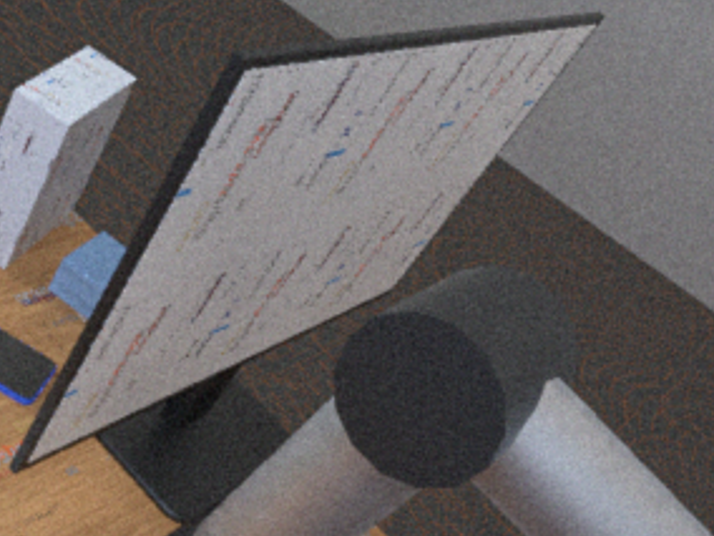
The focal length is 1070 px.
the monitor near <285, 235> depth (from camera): 0.860 m
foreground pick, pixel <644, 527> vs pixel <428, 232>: Pixel <644, 527>
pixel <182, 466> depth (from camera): 1.033 m
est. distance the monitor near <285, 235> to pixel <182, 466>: 0.304 m
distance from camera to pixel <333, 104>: 0.743 m
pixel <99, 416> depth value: 0.828 m
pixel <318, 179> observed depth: 0.826 m
